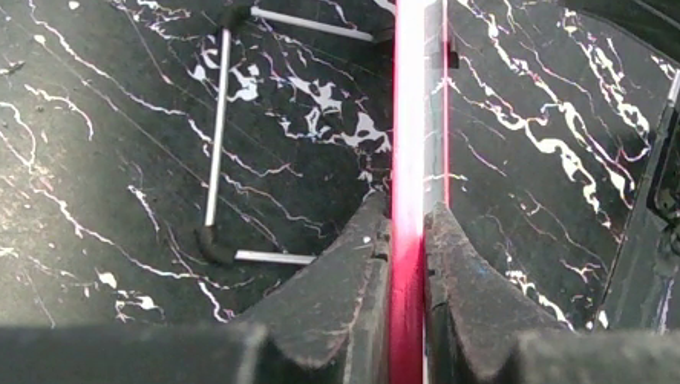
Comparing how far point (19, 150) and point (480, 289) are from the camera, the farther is point (19, 150).
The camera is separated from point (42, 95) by 342 mm.
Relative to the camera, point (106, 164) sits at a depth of 350 mm.
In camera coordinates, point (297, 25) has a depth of 424 mm.
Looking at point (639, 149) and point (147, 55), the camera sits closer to point (147, 55).
